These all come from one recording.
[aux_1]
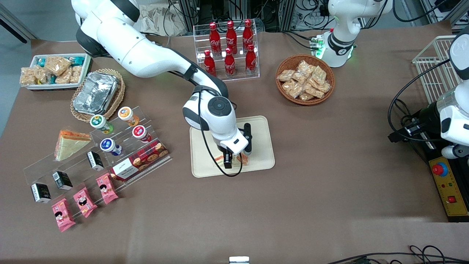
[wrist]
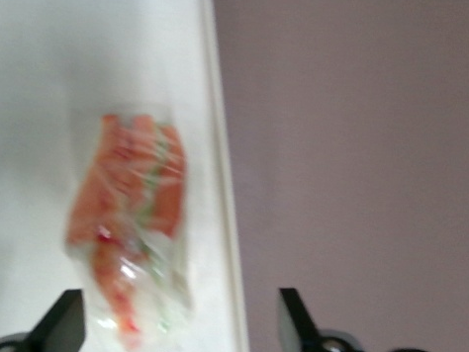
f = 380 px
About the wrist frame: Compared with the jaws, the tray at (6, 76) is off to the left.
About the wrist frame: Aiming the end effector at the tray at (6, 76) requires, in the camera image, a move up.
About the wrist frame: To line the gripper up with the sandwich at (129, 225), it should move 33 mm to the left and 14 mm up.
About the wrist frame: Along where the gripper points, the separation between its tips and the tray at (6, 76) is 83 mm.
